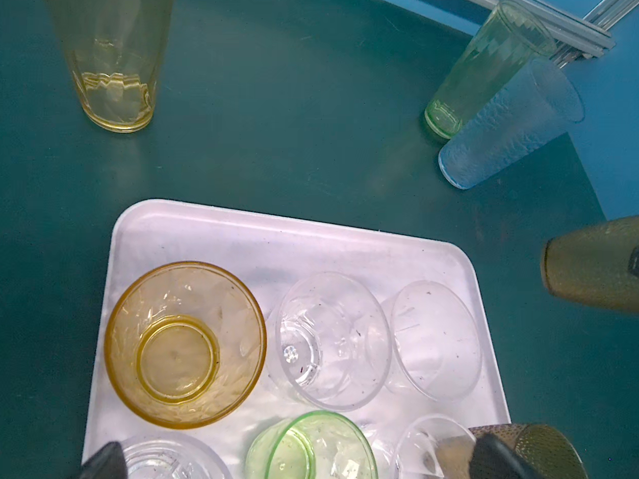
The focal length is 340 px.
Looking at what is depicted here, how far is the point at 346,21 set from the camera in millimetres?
496

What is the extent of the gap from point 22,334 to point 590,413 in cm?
58.4

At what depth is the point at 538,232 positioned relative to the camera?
0.520m

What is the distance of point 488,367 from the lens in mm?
376

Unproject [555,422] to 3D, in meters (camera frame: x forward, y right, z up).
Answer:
(0.398, 0.266, -0.194)

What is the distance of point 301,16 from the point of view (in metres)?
0.457

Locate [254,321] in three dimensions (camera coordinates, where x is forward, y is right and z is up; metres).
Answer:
(0.199, -0.039, -0.046)

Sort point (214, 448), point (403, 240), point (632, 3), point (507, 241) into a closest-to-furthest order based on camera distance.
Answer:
1. point (214, 448)
2. point (403, 240)
3. point (507, 241)
4. point (632, 3)

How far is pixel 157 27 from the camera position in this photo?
222 mm

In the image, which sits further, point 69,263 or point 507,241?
point 507,241

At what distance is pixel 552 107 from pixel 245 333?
1.211 feet

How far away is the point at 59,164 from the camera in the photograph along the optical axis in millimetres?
256

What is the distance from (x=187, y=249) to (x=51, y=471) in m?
0.156

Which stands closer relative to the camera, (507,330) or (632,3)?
(507,330)

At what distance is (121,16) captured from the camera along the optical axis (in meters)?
0.202

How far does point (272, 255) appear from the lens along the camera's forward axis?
307mm

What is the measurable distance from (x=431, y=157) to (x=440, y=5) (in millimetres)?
305
